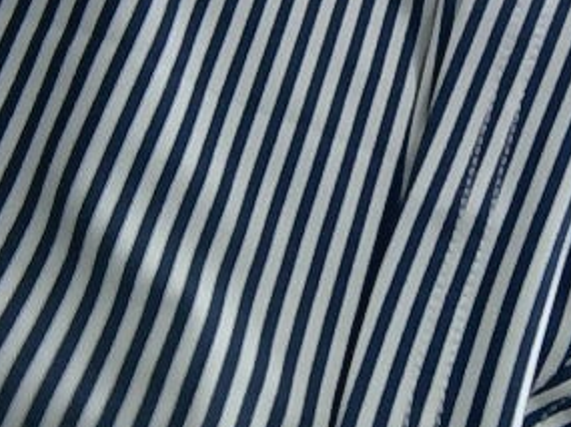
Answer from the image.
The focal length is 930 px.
[INFO] 3D distance between point x=469, y=189 and point x=113, y=191 (m): 0.078
[INFO] dist point x=455, y=309 to point x=431, y=107 (m): 0.047
[INFO] depth to point x=235, y=263 (m): 0.199
[INFO] camera range to point x=455, y=309 (m): 0.197
[INFO] spatial distance point x=1, y=377 to point x=235, y=263 (m): 0.051
[INFO] depth of point x=431, y=107 (m): 0.211
